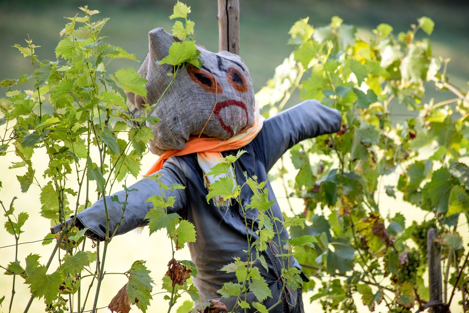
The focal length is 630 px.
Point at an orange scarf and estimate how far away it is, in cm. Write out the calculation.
Position in the image: (212, 151)
Edges: (146, 175), (265, 118)
Size in pixels = √((265 - 146)² + (175 - 118)²) = 132 px
Physical size ≈ 52.3 cm
Distance = focal length × physical size / size in pixels = 630 × 52.3 / 132 = 249.6 cm
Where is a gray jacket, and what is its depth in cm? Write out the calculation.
Position in the image: (212, 218)
Edges: (99, 239), (339, 122)
Size in pixels = √((339 - 99)² + (239 - 122)²) = 267 px
Physical size ≈ 104.5 cm
Distance = focal length × physical size / size in pixels = 630 × 104.5 / 267 = 246.6 cm
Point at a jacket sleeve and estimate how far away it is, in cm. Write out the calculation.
Position in the image: (133, 205)
Edges: (79, 227), (185, 178)
Size in pixels = √((185 - 79)² + (227 - 178)²) = 117 px
Physical size ≈ 40.7 cm
Distance = focal length × physical size / size in pixels = 630 × 40.7 / 117 = 219.2 cm
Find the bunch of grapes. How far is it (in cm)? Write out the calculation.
Position in the image: (409, 268)
Edges: (401, 283), (416, 250)
Size in pixels = √((416 - 401)² + (283 - 250)²) = 36 px
Physical size ≈ 17.5 cm
Distance = focal length × physical size / size in pixels = 630 × 17.5 / 36 = 306.2 cm
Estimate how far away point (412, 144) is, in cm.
342.2
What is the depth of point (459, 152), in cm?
338.9
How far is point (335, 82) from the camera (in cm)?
294.2
